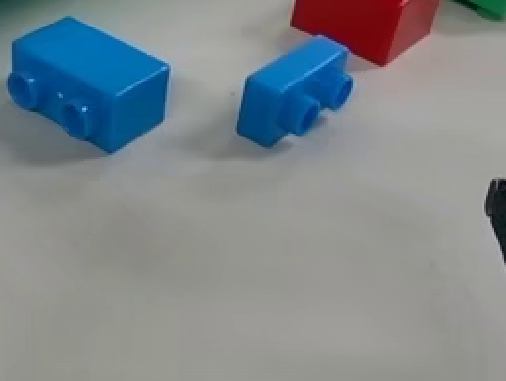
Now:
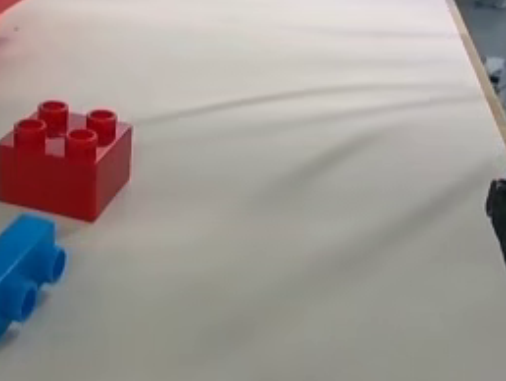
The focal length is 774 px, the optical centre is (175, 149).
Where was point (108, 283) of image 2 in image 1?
[387, 125]
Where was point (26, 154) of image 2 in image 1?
out of view
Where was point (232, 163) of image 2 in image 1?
out of view
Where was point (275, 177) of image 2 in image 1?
out of view
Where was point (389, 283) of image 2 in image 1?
out of view
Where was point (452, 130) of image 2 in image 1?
out of view
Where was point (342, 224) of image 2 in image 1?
out of view
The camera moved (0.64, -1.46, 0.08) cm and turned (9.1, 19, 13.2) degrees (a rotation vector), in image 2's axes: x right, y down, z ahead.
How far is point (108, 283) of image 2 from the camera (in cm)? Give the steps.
Same point in image 1: (387, 125)
Lens distortion: small
Corrected for the turn = (387, 125) rotated by (-9.1, -19, -13.2) degrees = (131, 230)
Disparity in y = 230 - 283 = -53 px
Pixels from centre = 230 - 149 = 81 px
Depth = (focal length * move down - pixels from centre * move ahead) / disparity = (774 * (-1.46) - 81 * 0.08) / (-53) = (-1130.04 - 6.48) / (-53) = -1136.52 / (-53) = 21.4 cm
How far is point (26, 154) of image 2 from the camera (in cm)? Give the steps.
Same point in image 1: out of view, so can't triangulate
Depth by eye ~ 23.7 cm
